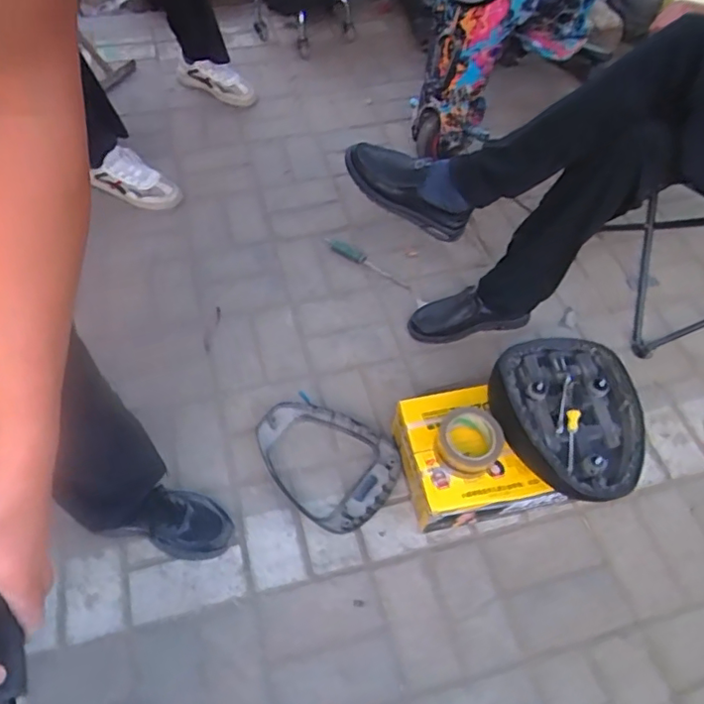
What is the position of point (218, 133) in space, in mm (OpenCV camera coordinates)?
(-368, -602, 1575)

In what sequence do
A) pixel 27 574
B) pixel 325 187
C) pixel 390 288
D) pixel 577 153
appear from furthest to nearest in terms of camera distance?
pixel 325 187 > pixel 390 288 > pixel 577 153 > pixel 27 574

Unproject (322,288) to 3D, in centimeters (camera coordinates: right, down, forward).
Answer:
(-6.6, -14.3, 128.0)

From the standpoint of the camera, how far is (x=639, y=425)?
876 mm

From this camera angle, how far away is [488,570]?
93.6cm

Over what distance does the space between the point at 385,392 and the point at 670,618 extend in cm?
60.3

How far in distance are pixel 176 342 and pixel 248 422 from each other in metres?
0.26

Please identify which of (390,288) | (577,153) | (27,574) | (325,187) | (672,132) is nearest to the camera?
(27,574)

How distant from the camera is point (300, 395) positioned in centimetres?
112.1

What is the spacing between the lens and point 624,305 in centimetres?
121.8

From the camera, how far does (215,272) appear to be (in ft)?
4.25

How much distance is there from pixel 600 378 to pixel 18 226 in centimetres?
84.8

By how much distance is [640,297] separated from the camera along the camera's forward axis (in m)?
1.21

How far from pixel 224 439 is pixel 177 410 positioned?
12.1cm

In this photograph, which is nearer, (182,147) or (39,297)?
(39,297)

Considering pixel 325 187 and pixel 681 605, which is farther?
pixel 325 187

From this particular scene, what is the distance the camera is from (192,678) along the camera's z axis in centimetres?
82.2

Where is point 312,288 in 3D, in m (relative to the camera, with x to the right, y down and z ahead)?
(-0.088, -0.143, 1.274)

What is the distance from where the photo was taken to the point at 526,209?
4.405ft

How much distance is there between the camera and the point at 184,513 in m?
0.91

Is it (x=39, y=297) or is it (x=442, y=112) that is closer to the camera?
(x=39, y=297)

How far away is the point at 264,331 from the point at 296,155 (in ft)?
1.92

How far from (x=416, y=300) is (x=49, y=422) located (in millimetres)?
955
